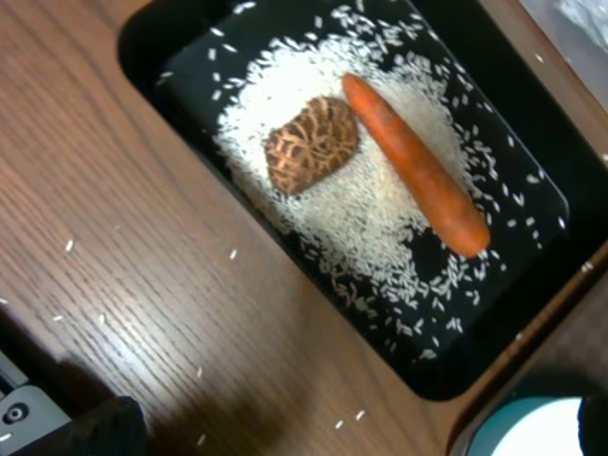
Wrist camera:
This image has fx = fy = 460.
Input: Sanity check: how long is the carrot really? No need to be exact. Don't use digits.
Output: One hundred thirty-two millimetres
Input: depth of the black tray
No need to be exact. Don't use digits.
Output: Two hundred fifty-nine millimetres
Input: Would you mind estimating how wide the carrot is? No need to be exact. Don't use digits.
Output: Twenty-three millimetres
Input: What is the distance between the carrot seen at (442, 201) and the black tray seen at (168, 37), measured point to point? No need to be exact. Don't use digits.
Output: One hundred eighty-two millimetres
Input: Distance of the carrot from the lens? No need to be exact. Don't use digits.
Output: Two hundred seventy-five millimetres
